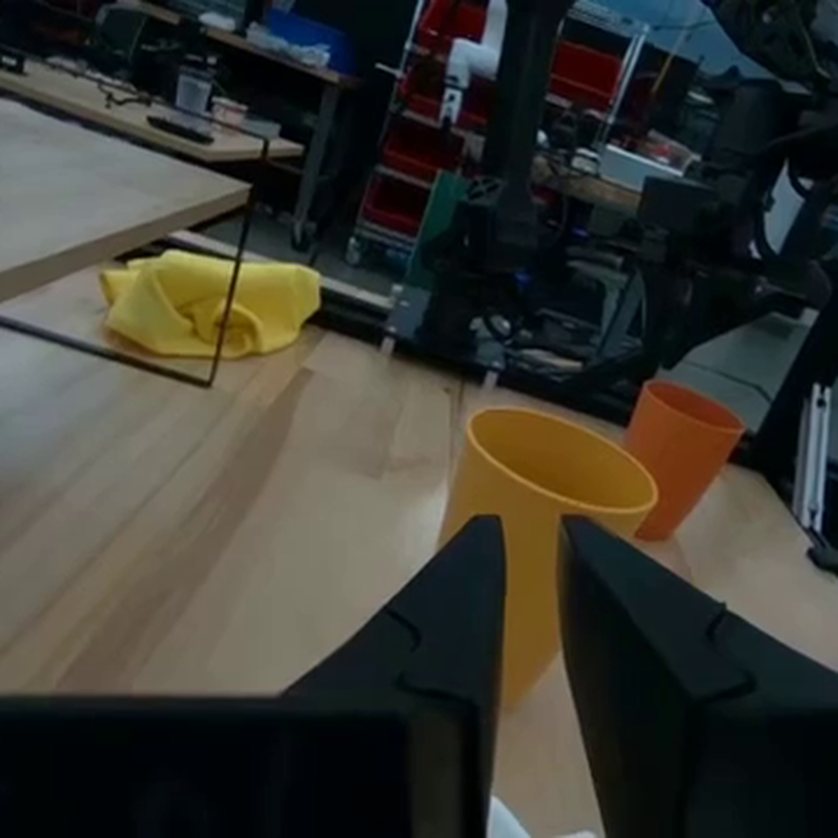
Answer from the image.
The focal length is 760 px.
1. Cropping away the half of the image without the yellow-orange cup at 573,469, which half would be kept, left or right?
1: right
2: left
1
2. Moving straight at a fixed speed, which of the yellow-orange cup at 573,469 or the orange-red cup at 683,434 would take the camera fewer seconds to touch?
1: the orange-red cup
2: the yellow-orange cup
2
